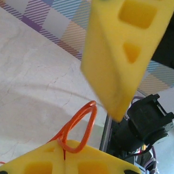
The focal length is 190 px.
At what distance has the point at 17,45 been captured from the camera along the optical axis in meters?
0.53

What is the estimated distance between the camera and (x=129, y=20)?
6.3 centimetres

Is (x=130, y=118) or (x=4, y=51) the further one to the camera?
(x=4, y=51)

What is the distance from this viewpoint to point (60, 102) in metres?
0.47

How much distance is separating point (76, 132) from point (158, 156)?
25.3 centimetres

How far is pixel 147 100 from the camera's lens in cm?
40.5

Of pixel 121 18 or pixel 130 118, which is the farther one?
pixel 130 118

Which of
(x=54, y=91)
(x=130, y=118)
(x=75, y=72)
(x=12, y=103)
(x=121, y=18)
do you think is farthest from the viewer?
(x=75, y=72)

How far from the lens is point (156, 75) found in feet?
2.35

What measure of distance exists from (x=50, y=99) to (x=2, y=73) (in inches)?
5.18

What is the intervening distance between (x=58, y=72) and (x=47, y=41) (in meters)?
0.15

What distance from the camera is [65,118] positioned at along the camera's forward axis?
44.0 centimetres

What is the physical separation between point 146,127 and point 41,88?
0.841 feet

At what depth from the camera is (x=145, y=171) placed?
1.550ft

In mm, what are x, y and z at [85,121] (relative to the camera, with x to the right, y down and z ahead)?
(-5, 85, 472)

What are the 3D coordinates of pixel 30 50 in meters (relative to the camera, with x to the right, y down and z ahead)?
(-0.170, -0.109, 0.542)

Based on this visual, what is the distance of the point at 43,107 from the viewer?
0.42m

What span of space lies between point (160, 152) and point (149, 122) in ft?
0.72

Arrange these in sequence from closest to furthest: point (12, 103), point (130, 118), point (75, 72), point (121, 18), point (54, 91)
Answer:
point (121, 18) → point (12, 103) → point (130, 118) → point (54, 91) → point (75, 72)

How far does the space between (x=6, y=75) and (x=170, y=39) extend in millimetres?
394

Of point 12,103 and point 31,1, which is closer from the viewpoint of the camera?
point 12,103

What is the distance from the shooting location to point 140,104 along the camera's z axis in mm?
407

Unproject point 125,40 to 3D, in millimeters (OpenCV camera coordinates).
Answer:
(11, -13, 55)
